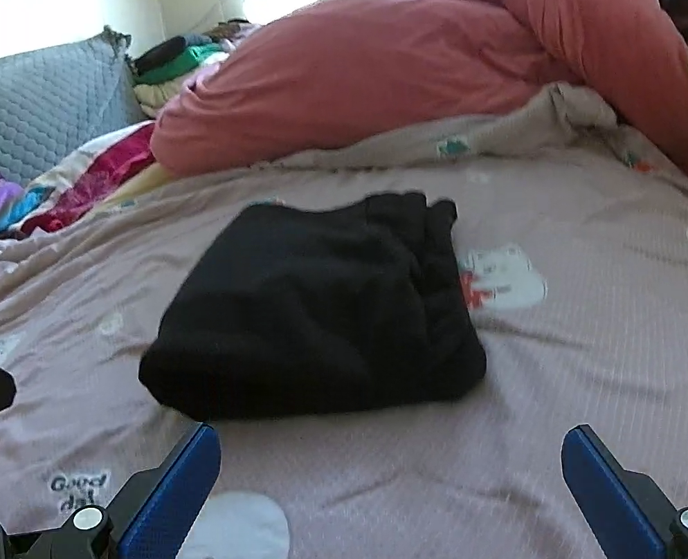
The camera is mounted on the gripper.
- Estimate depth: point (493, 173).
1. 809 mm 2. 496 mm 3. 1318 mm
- 2
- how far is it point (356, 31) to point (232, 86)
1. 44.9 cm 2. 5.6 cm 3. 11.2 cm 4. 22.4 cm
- 4
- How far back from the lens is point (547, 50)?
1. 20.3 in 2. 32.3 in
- 1
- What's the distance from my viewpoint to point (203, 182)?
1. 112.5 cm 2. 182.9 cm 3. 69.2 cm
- 3
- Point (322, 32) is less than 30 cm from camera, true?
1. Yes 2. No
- 2
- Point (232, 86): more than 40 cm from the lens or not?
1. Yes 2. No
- 1
